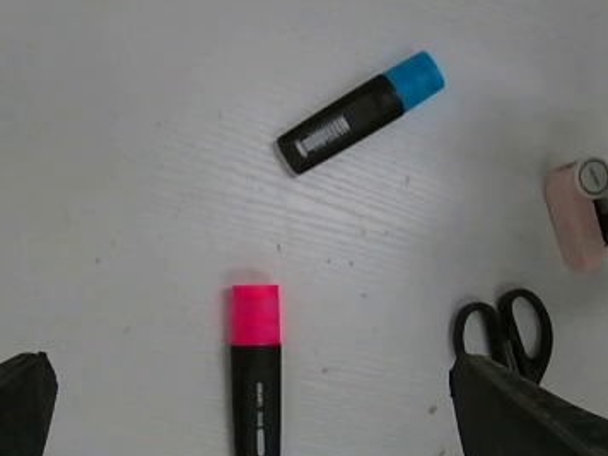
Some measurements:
To keep the scissors @ (506, 345) from colliding with the pink-and-black highlighter @ (257, 303), which sideways direction in the image should it not be moved, right or left? Answer in JSON.
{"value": "left"}
Suppose the wrist-camera picture is spun 180 degrees. Of the blue-capped black marker @ (393, 93) or the scissors @ (506, 345), which ends up closer to the image's top? Answer in JSON.
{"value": "the scissors"}
Would choosing the pink-and-black highlighter @ (257, 303) be an error if the request was for whichever of the pink-and-black highlighter @ (257, 303) and the scissors @ (506, 345) is further left in the image? Answer in JSON.
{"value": "no"}
A scanner reads this picture one horizontal line at a time, beginning with the bottom line. Which of the pink-and-black highlighter @ (257, 303) or the blue-capped black marker @ (393, 93) does it reach first? Answer in JSON.
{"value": "the pink-and-black highlighter"}
Is the gripper's horizontal pixel coordinate larger or smaller than the blue-capped black marker @ (393, 93)'s, when x is measured from the right edge of the camera image? Answer in JSON.
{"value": "larger"}
Would shifting the gripper to the right, as the camera sees it, shrink its sideways misalignment with the blue-capped black marker @ (393, 93)? Answer in JSON.
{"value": "yes"}
